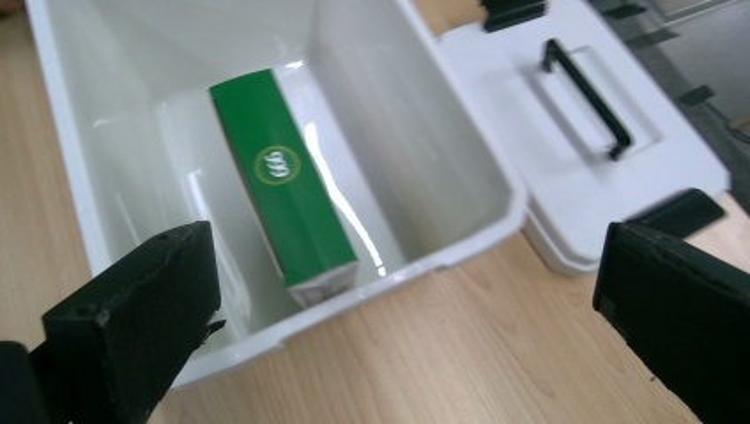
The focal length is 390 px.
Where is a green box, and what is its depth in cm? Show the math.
Pixel: (305, 235)
Endpoints: (253, 199), (315, 173)
Apparent span = √((315 - 253)² + (199 - 173)²) = 67 px
True span ≈ 2.5 cm
Distance = focal length × true span / apparent span = 390 × 2.5 / 67 = 14.6 cm
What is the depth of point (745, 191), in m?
1.102
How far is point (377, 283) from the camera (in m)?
0.153
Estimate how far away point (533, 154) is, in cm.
30.0
